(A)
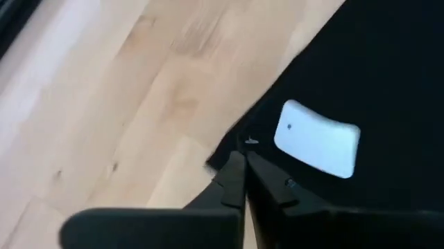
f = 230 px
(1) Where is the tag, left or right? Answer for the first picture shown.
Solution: right
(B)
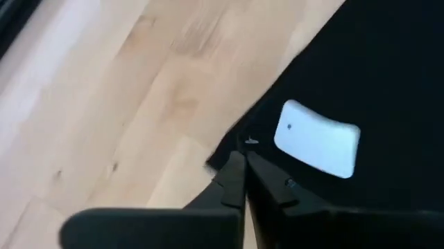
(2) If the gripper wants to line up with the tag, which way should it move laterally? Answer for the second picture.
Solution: right
